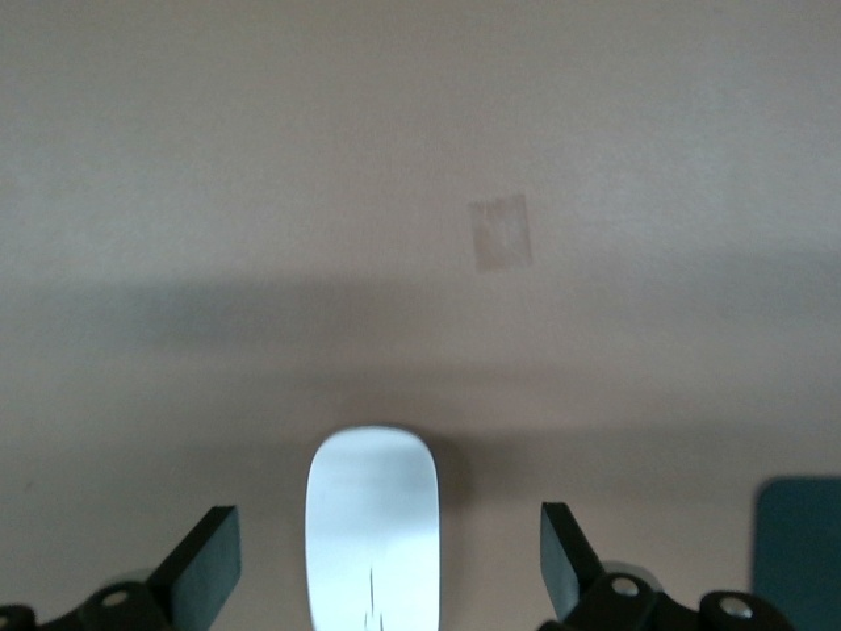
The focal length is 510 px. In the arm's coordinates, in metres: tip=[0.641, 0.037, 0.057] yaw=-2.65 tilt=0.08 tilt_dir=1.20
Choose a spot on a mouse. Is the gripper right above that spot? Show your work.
Mouse: pixel (372, 523)
Spot straight below the gripper: (409, 444)
Offset right in the picture ≈ -0.017 m
Offset up in the picture ≈ -0.034 m
Picture right, in the arm's axes = (cos(yaw), sin(yaw)) = (cos(-2.65), sin(-2.65)) = (-0.882, -0.472)
Picture up, in the arm's axes = (-sin(yaw), cos(yaw)) = (0.472, -0.882)
Move = offset right * picture right + offset up * picture up = -0.017 * (-0.882, -0.472) + (-0.034) * (0.472, -0.882) = (-0.001, 0.038) m
Goal = tip + move = (0.641, 0.037) + (-0.001, 0.038) = (0.640, 0.075) m
Distance to move = sqrt((-0.001)^2 + 0.038^2) = 0.038 m
Lined up (within 0.02 m)? 0.038 >= 0.02, so no
